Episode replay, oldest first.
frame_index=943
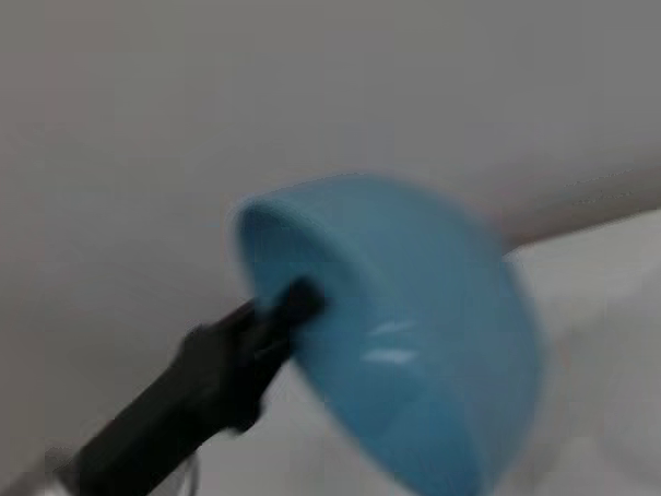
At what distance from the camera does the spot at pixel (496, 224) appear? 555 millimeters
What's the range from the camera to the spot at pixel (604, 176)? 473 millimeters
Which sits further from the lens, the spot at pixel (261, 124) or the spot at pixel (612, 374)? the spot at pixel (261, 124)
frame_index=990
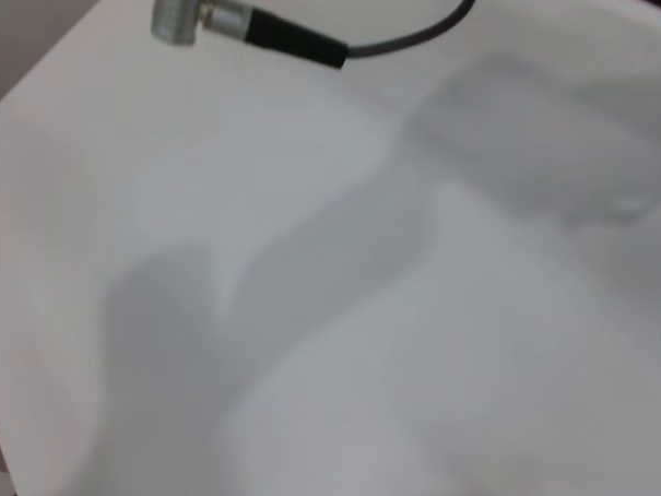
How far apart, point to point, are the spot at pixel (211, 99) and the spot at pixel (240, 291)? 149 millimeters
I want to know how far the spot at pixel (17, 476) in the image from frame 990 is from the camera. 373 millimeters
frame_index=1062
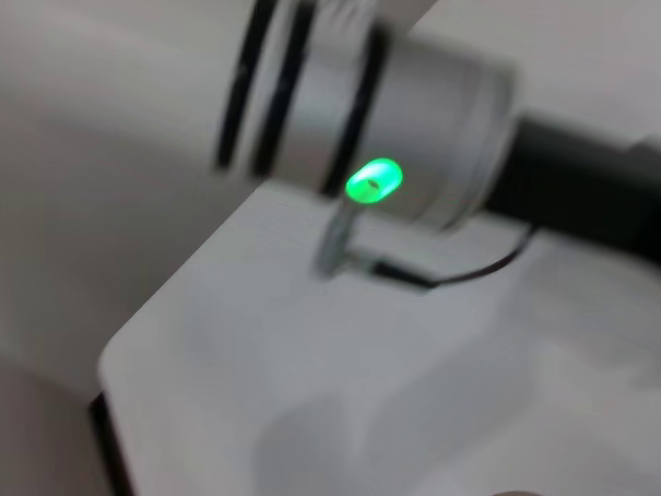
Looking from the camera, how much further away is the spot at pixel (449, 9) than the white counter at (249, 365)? 138 millimeters
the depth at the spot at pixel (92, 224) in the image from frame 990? 437 millimeters
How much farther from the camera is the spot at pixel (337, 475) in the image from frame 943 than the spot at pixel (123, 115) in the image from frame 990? 95 millimeters
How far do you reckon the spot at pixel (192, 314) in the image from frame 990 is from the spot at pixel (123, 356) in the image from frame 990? 48 millimeters
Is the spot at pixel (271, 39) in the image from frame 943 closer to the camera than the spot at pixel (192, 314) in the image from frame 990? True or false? false
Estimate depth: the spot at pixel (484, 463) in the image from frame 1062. 375 millimeters
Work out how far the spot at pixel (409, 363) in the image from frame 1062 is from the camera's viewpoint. 447 millimeters
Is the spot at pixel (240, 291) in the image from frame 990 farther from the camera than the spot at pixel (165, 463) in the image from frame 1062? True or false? false
